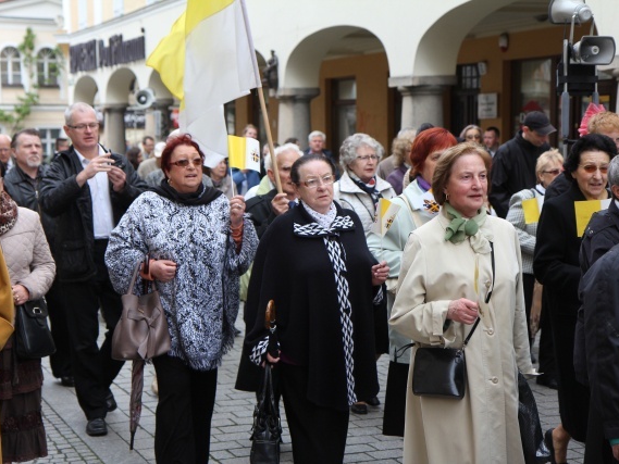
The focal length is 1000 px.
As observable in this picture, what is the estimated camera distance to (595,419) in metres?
3.94

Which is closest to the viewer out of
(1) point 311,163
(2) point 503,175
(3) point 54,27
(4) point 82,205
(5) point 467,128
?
(1) point 311,163

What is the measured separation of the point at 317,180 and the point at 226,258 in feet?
2.46

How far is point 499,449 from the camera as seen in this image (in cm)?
429

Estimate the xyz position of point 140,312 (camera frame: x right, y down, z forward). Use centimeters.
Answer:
(-88, 42, 522)

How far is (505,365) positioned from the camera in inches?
171

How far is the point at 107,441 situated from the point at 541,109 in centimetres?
1337

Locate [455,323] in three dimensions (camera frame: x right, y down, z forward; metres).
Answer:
(0.62, 0.39, 4.30)

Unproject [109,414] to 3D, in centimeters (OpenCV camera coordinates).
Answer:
(-146, 134, 731)

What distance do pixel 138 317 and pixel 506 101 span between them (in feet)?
48.5

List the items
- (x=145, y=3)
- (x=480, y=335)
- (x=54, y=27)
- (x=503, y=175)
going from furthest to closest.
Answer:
(x=54, y=27), (x=145, y=3), (x=503, y=175), (x=480, y=335)

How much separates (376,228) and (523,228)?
2482mm

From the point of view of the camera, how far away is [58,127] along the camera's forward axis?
50.6 meters

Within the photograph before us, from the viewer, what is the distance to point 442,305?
422 cm

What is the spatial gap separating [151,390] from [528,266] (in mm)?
3202

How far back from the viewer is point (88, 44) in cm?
3147

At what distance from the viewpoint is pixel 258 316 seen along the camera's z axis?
4908 mm

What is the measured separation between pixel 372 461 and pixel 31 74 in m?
46.7

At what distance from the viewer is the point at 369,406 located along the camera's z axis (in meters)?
7.37

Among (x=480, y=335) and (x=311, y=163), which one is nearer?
(x=480, y=335)

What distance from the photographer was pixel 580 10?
32.5 feet

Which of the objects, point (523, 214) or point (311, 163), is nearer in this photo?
point (311, 163)

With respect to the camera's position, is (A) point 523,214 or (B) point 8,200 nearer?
(B) point 8,200
